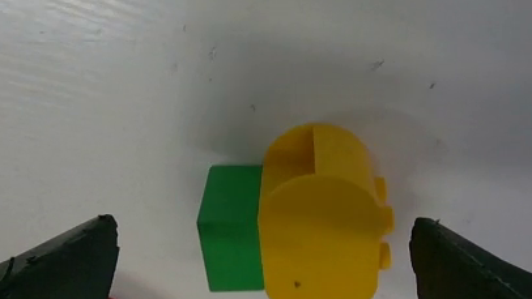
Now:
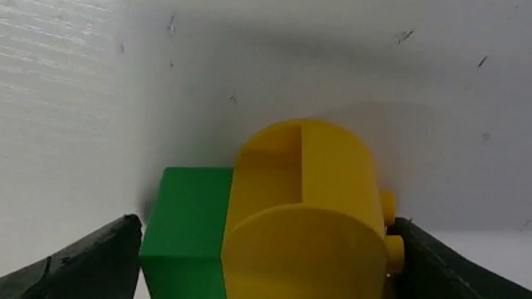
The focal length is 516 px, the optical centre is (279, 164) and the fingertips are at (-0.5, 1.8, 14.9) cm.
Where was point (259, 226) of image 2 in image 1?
[287, 192]
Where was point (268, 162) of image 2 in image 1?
[289, 159]
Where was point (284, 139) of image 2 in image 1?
[300, 140]
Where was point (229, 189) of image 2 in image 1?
[260, 180]
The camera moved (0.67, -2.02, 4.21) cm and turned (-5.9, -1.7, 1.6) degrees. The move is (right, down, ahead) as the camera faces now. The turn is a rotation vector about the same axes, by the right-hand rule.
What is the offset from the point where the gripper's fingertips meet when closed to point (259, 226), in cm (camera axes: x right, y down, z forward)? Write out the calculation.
Match in image 1: (287, 192)
Lens distortion: small
Corrected for the turn = (287, 192) rotated by (5.9, 1.7, -1.6) degrees = (302, 138)
Shift in y = 138 - 226 = -88 px
Pixels from centre = 138 - 164 = -26 px
Depth = (focal length × move down - pixels from centre × move ahead) / shift = (516 × (-2.02) - (-26) × 4.21) / (-88) = (-1042.32 - (-109.46)) / (-88) = -932.86 / (-88) = 10.6 cm
Right of the camera = (x - centre x) × depth / focal length = (259 - 279) × 10.6 / 516 = -0.4 cm
Down from the camera = (y - centre y) × depth / focal length = (226 - 164) × 10.6 / 516 = 1.3 cm
From the fingertips = (right, down, depth) - fingertips = (-0.4, 1.3, 10.6) - (-0.5, 1.8, 14.9) = (0.1, -0.5, -4.3) cm
Between the fingers? no
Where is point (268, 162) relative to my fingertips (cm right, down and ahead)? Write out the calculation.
Match in image 1: (289, 159)
Lens distortion: small
Corrected for the turn = (289, 159) rotated by (5.9, 1.7, -1.6) degrees = (304, 105)
Shift in y = 105 - 162 = -57 px
Pixels from centre = 105 - 164 = -59 px
Depth = (focal length × move down - pixels from centre × move ahead) / shift = (516 × (-2.02) - (-59) × 4.21) / (-57) = (-1042.32 - (-248.39)) / (-57) = -793.93 / (-57) = 13.9 cm
Right of the camera = (x - centre x) × depth / focal length = (268 - 279) × 13.9 / 516 = -0.3 cm
Down from the camera = (y - centre y) × depth / focal length = (162 - 164) × 13.9 / 516 = -0.1 cm
From the fingertips = (right, down, depth) - fingertips = (-0.3, -0.1, 13.9) - (-0.5, 1.8, 14.9) = (0.2, -1.9, -1.0) cm
Between the fingers? no
